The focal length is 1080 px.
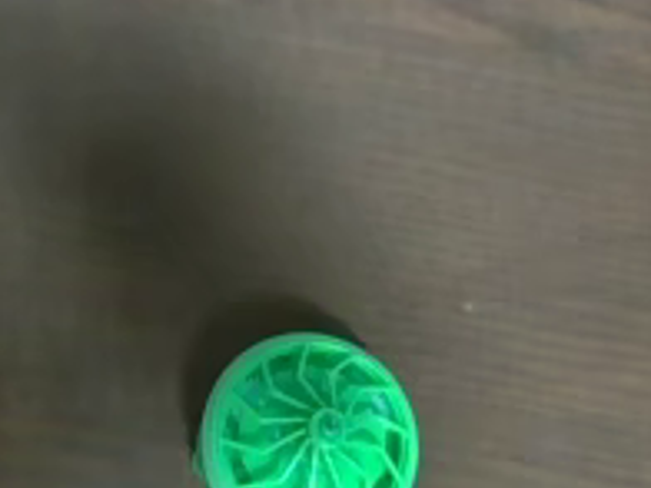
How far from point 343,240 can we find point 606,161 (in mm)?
85

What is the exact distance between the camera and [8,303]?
0.870 ft

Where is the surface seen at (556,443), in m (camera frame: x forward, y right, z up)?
(0.295, 0.060, -0.054)

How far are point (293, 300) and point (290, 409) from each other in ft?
0.153

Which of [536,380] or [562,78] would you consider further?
[562,78]

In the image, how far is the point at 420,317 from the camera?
0.297 metres

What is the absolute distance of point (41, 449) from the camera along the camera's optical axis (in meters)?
0.255

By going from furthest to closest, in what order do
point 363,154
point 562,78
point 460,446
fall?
point 562,78, point 363,154, point 460,446

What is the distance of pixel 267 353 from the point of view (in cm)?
25.5

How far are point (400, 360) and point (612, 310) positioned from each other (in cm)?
6.5

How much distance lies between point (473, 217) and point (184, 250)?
83 mm

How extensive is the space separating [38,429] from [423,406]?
0.101m

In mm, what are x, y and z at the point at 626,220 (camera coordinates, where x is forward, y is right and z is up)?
(326, 84, 5)

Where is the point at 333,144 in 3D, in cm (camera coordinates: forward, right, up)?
(30.7, 0.1, 2.7)

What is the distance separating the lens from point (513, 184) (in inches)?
12.58

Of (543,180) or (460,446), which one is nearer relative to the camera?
(460,446)

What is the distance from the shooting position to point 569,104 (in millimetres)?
334

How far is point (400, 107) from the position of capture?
0.318 meters

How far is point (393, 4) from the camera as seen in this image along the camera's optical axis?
32.9 centimetres

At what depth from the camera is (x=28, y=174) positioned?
27.9 cm

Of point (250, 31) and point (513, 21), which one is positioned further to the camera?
point (513, 21)

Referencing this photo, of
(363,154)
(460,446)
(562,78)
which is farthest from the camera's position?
(562,78)

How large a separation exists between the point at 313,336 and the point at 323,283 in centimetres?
3.4
